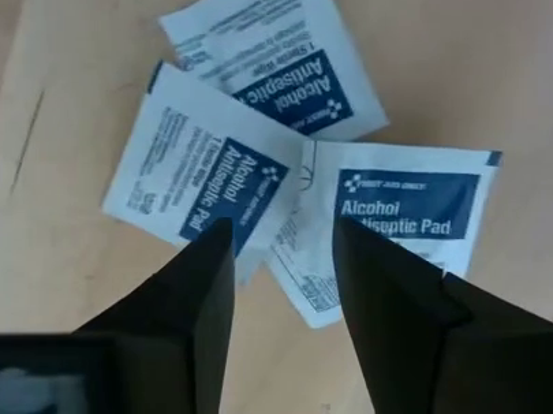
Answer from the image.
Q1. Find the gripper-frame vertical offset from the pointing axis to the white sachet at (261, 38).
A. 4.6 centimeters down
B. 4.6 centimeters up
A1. B. 4.6 centimeters up

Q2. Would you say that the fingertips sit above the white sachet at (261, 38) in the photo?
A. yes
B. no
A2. B. no

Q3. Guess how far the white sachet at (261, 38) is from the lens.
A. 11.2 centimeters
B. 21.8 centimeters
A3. A. 11.2 centimeters

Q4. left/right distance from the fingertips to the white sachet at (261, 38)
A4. 0.8 centimeters to the left

